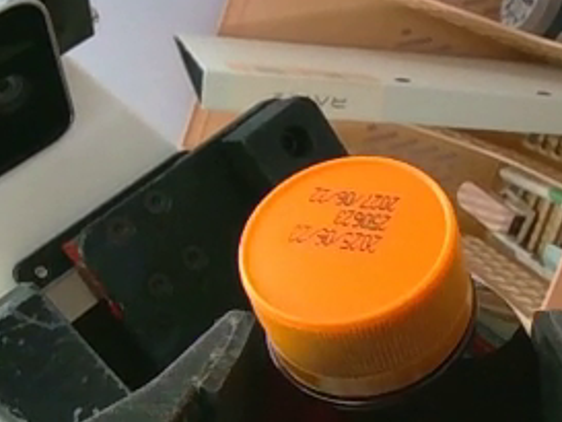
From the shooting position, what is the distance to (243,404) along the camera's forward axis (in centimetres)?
12.4

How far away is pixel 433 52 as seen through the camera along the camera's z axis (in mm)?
689

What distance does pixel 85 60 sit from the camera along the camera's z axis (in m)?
0.682

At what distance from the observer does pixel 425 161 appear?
729 millimetres

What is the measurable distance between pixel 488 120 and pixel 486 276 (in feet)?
0.524

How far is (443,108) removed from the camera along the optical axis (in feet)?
1.556

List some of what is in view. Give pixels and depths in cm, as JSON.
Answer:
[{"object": "orange cap", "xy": [353, 262], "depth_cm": 11.4}]

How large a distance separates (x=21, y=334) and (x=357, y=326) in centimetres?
8.8

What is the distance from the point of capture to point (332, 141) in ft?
0.677

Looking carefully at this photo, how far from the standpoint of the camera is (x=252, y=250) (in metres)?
0.120

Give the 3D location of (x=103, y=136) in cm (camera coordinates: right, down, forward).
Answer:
(-3.9, -1.7, 20.9)

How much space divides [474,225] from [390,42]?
163 millimetres

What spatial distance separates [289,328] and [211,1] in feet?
1.967

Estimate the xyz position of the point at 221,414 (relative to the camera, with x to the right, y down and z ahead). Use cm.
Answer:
(-0.7, 2.5, 11.1)

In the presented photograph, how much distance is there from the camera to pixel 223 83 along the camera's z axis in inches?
17.64
